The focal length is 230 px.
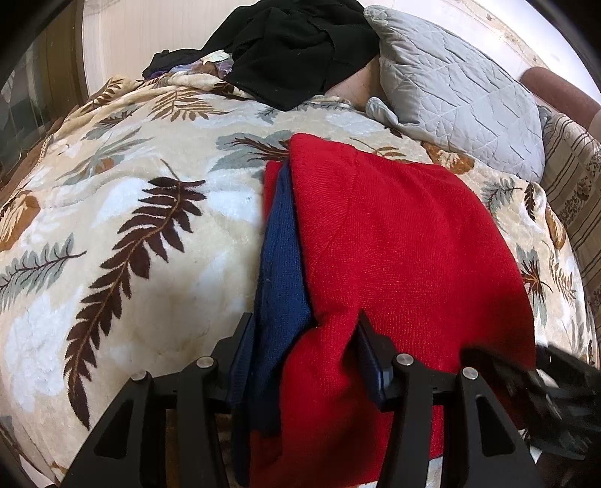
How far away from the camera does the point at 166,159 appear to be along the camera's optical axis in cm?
20.0

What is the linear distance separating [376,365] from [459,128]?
1.460 ft

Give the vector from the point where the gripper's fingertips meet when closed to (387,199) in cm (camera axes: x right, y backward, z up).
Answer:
(5.9, -1.3, 7.4)

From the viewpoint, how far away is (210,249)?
154mm

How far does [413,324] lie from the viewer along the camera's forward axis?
109 millimetres

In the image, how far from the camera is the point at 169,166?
0.19 metres

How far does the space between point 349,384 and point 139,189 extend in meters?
0.21

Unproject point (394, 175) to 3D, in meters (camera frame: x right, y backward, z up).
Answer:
(0.078, -0.170, 0.068)

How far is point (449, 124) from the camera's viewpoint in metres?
0.30

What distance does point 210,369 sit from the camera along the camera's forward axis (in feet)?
0.23

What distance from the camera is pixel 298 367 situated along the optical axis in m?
0.09

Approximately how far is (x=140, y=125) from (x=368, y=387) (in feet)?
1.34

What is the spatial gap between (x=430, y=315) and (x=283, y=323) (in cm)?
8.2

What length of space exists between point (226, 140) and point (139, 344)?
0.23 metres

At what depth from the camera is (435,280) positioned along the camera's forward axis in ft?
0.40

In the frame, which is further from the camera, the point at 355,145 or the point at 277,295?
the point at 355,145

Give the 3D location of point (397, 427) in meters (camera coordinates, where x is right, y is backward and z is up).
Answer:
(0.027, -0.048, -0.048)

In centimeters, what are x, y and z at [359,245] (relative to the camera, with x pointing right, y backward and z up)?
(3.1, -12.0, 0.7)

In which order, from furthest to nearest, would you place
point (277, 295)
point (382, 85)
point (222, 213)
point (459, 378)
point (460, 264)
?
1. point (382, 85)
2. point (222, 213)
3. point (460, 264)
4. point (277, 295)
5. point (459, 378)

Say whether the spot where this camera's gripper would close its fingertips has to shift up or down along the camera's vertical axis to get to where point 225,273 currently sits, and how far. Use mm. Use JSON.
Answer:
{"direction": "up", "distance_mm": 25}

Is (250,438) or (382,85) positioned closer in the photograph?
(250,438)

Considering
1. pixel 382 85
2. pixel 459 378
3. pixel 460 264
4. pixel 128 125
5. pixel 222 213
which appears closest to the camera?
pixel 459 378

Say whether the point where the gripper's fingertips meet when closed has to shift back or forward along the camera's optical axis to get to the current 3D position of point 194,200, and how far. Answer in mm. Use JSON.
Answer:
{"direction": "forward", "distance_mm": 46}

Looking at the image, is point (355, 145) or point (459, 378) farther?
point (355, 145)

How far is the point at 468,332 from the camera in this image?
110 mm

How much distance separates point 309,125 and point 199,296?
0.29 metres

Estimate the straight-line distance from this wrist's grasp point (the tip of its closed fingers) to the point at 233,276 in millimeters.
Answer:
51
